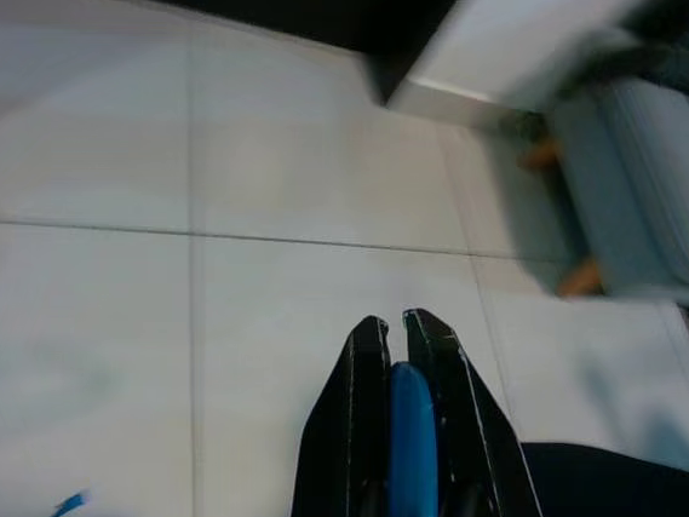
Q1. nearer the camera? the point at (465,475) or the point at (172,458)
Tell me briefly.
A1. The point at (465,475) is in front.

Q2. In three-dimensional space, how far apart are the point at (172,458) and the point at (176,482)? Use millimeters. Tell me briefly.
A2. 32 millimeters or so.

Q3. depth of the point at (144,9)
Use millimeters. Tell me briefly.
A3. Approximately 953 millimeters.

Q4. What's the range from the camera to the point at (176,482)? Use millimeters. Tell me briefly.
A4. 675 millimeters or so.

Q5. Report the depth difference of the point at (172,478) with respect to the point at (340,465). Use millimeters. Tell me briefly.
A5. Approximately 604 millimeters.

Q6. Please tell me the depth of the point at (236,174) as seen from the camera. Use millimeters. Tell me briefly.
A6. The depth is 893 millimeters.

